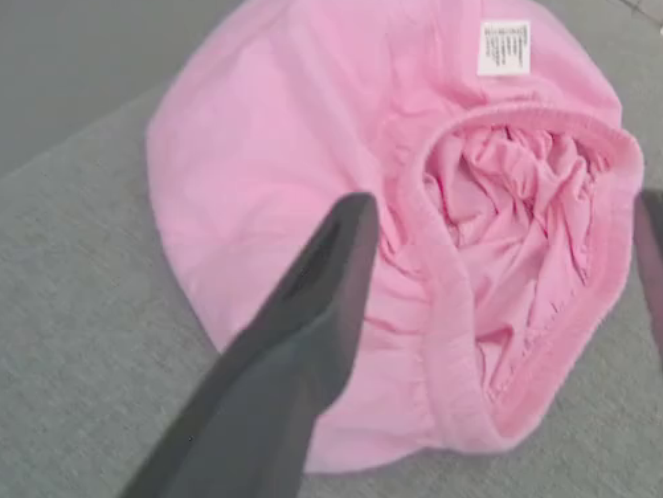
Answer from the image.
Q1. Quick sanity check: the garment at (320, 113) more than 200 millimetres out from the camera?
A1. yes

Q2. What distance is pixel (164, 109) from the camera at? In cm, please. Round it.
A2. Roughly 27 centimetres.

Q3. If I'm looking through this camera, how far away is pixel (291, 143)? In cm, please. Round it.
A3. Pixel (291, 143) sits about 26 centimetres away.

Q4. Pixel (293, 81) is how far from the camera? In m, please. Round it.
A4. Roughly 0.27 metres.

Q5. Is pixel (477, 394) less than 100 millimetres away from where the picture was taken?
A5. no

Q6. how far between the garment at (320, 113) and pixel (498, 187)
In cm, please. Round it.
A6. 8 centimetres

